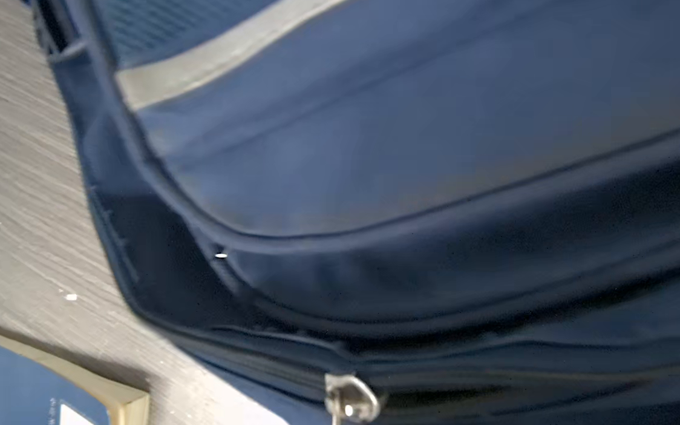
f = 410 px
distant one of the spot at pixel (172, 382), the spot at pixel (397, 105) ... spot at pixel (172, 382)
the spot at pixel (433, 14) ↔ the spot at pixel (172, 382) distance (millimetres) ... 201
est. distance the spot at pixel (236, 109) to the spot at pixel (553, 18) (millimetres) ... 65
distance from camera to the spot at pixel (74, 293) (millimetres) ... 227
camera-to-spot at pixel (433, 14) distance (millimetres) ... 85
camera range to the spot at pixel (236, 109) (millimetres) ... 95
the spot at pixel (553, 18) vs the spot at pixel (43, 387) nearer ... spot at pixel (553, 18)
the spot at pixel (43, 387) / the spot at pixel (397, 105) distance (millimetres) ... 247
